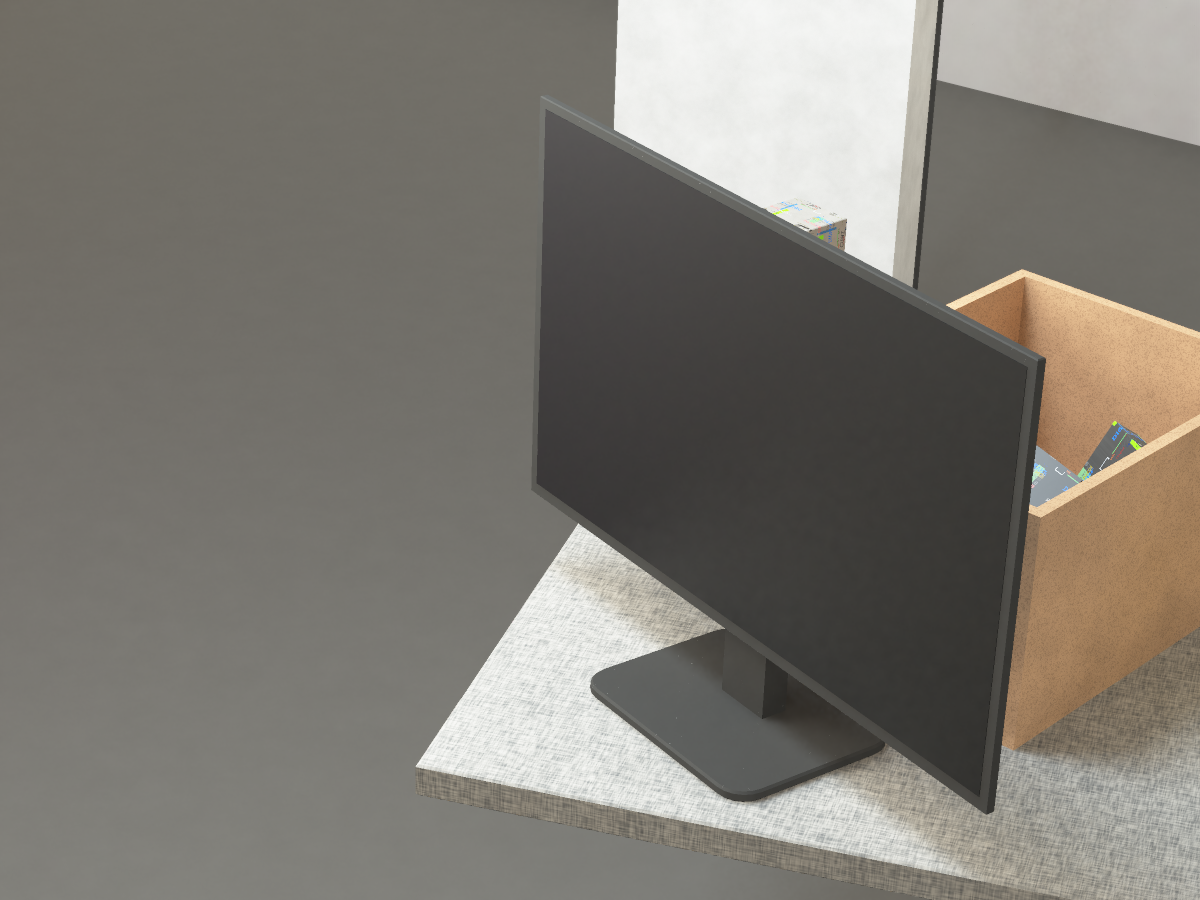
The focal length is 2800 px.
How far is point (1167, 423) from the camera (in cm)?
258.7
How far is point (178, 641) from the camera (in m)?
3.891
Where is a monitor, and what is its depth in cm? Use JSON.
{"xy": [779, 473], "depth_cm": 220.7}
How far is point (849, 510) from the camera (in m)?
2.143
